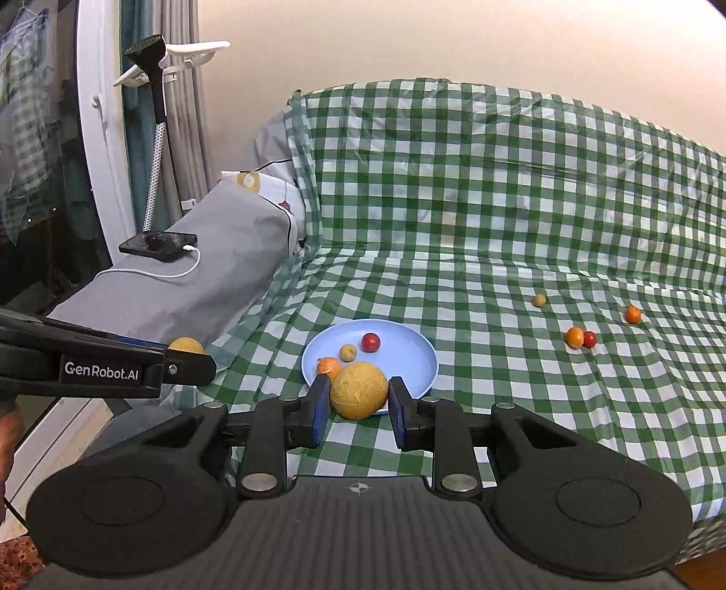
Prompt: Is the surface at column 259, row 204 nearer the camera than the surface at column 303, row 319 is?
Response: nope

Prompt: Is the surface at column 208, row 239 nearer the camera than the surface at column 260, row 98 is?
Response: yep

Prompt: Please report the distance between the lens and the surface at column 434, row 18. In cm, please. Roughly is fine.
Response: 68 centimetres

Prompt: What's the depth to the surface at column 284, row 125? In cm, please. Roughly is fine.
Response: 77 centimetres

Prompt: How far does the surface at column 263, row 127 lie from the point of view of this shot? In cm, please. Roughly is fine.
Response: 79 centimetres

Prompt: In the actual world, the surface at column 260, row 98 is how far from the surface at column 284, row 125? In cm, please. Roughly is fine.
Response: 29 centimetres

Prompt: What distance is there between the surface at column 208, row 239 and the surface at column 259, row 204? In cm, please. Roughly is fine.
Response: 18 centimetres

